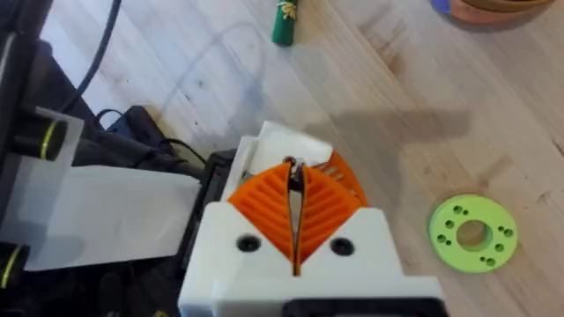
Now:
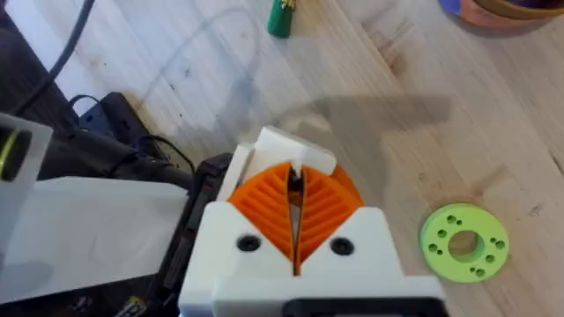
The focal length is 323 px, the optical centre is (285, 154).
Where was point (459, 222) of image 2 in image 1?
[466, 212]
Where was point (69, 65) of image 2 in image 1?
[95, 82]
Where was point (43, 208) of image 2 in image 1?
[80, 189]
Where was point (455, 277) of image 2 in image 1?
[465, 267]
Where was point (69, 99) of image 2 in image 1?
[96, 113]
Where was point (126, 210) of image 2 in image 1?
[148, 195]
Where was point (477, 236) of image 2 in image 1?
[484, 225]
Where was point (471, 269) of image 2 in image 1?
[481, 259]
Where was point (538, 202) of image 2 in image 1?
[544, 189]
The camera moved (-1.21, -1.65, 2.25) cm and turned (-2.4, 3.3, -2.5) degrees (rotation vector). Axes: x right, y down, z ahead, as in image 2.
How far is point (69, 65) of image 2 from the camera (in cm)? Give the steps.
In image 1: (95, 82)
Lens distortion: small
Corrected for the turn = (95, 82) rotated by (2.4, -3.3, 2.5) degrees = (71, 56)
Parallax in y = 56 - 65 = -9 px, too small to triangulate
Estimated depth ≈ 41.7 cm
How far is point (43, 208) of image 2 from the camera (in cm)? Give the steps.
In image 1: (80, 189)
Lens distortion: small
Corrected for the turn = (80, 189) rotated by (2.4, -3.3, 2.5) degrees = (52, 167)
Parallax in y = 167 - 208 = -41 px
Pixels from centre = 167 - 154 = 13 px
Depth = (focal length · move down - pixels from centre · move ahead) / parallax = (323 · (-1.65) - 13 · 2.25) / (-41) = (-532.95 - 29.25) / (-41) = -562.2 / (-41) = 13.7 cm
